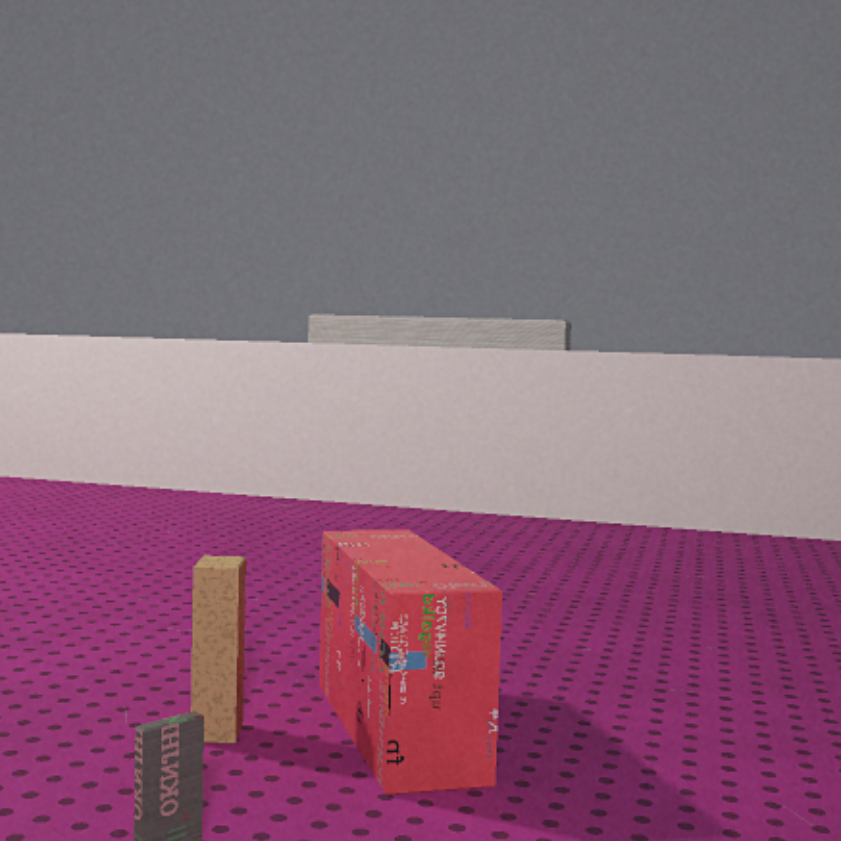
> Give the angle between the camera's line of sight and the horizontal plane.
Approximately 4 degrees
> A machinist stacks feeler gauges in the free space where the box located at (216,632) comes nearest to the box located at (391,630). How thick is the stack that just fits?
Approximately 0.05m
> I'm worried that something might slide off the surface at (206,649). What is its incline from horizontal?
Approximately 90 degrees
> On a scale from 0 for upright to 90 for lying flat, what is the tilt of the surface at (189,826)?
Approximately 0 degrees
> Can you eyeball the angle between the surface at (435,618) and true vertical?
Approximately 0 degrees
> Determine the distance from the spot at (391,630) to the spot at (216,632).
Approximately 0.10m
